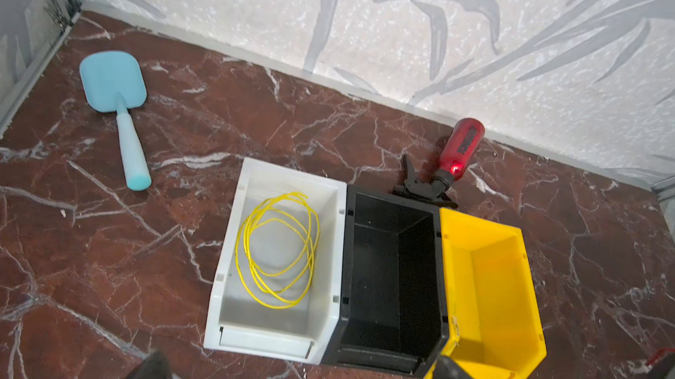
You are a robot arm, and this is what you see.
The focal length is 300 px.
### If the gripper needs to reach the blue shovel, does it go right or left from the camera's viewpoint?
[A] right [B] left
[B] left

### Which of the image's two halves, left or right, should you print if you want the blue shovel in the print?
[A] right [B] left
[B] left

